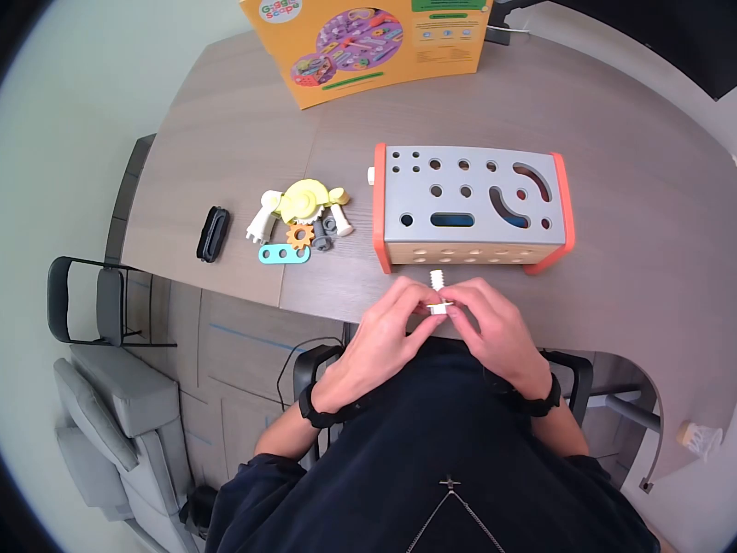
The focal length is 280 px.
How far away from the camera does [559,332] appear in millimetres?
434

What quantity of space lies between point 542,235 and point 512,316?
0.350 feet

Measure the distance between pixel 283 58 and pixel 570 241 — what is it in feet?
1.728

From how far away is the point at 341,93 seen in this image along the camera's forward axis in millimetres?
507

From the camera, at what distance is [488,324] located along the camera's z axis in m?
0.279

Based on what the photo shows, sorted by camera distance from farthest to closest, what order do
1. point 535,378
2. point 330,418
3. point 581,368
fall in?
point 581,368, point 330,418, point 535,378

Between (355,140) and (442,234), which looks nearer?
(442,234)

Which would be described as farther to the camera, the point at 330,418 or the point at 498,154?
the point at 330,418

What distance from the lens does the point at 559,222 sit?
288mm

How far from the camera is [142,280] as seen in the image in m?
1.302

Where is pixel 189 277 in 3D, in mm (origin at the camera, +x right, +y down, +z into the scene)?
(-401, 4, 543)

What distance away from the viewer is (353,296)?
1.575ft

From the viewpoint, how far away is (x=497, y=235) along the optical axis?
0.301 meters

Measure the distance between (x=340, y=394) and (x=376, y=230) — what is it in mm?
196

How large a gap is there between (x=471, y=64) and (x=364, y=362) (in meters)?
0.600

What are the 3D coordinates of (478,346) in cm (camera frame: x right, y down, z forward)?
(12.6, 8.2, 30.3)

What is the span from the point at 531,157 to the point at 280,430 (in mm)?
491

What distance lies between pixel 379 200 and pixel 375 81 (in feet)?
1.145

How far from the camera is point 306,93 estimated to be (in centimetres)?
51.4

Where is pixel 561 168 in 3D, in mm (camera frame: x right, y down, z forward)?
(245, -139, 283)

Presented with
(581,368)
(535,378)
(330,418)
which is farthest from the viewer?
(581,368)

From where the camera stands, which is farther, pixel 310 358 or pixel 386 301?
pixel 310 358

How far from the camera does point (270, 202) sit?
474mm
